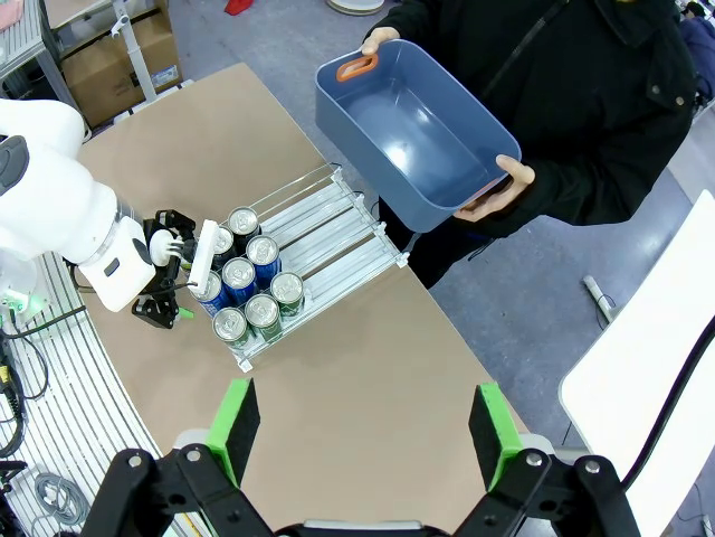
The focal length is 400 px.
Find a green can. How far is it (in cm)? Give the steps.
Pixel: (261, 308)
Endpoints: (247, 320), (278, 316)
Size in pixels = √((278 − 247)² + (320 − 316)²) = 31 px
Actual size ≈ 4.8 cm
Distance = focal length × actual size ÷ size in pixels = 400 × 4.8 ÷ 31 = 61.9 cm
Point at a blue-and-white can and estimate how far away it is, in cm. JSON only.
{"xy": [215, 299], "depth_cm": 59.7}
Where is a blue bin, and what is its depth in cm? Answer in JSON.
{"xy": [408, 125], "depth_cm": 62.2}
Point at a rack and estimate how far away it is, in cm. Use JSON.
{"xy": [333, 245], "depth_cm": 78.9}
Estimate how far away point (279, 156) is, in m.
0.842
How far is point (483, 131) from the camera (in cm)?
56.8
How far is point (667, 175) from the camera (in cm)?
233.0
